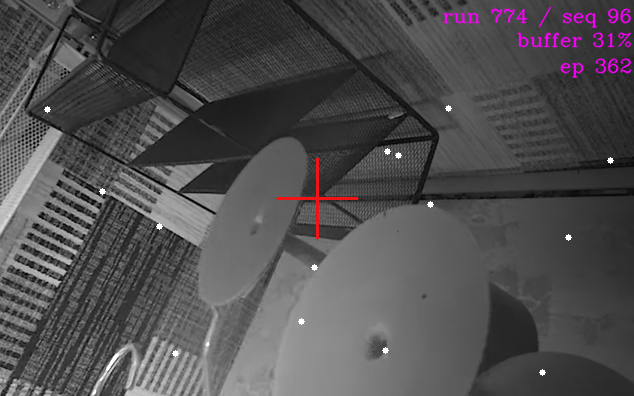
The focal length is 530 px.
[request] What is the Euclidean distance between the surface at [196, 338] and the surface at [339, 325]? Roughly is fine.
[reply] 29 in
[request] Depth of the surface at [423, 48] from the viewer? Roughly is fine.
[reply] 20 in
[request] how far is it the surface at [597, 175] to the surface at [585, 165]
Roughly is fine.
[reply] 1 in
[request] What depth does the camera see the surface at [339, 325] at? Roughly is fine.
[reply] 6 in
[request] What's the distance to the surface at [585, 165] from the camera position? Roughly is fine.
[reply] 20 in
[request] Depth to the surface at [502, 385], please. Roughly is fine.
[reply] 7 in
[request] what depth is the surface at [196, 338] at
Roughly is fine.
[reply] 33 in
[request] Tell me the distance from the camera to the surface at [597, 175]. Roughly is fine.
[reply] 19 in
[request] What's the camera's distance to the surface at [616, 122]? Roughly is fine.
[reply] 18 in
